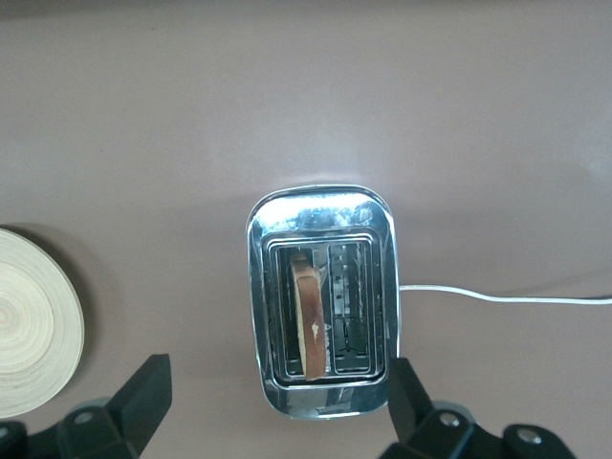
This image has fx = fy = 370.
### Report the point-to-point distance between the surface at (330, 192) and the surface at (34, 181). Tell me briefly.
47.8 cm

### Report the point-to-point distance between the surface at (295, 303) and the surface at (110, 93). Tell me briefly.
41.9 cm

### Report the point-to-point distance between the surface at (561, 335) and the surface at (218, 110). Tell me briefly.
62.2 cm

